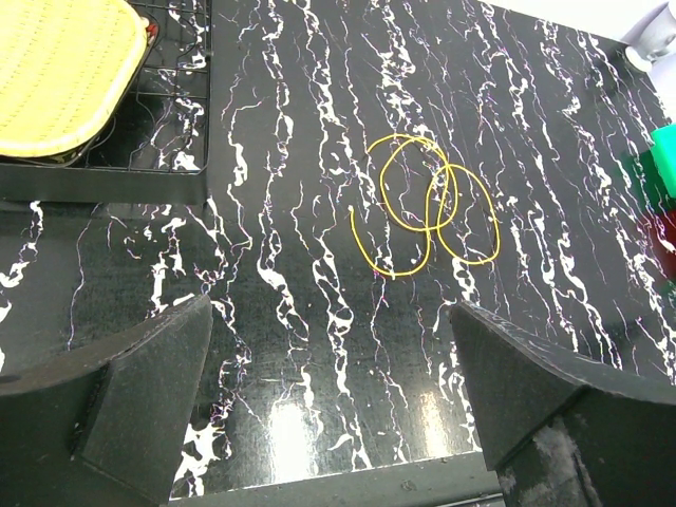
Which is nearest the camera out of point (596, 143) and point (508, 471)? point (508, 471)
Which is the more faraway one, point (341, 409) or point (502, 227)? point (502, 227)
What's the as-the-crow-flies distance from point (596, 143) to point (382, 135), in cm? A rough figure will do. Digits only. 39
Identify whichever of point (184, 282) and point (424, 143) lies farther from the camera. point (424, 143)
Quick one: depth of point (382, 135), in cm? A rough figure will do. Digits only. 51
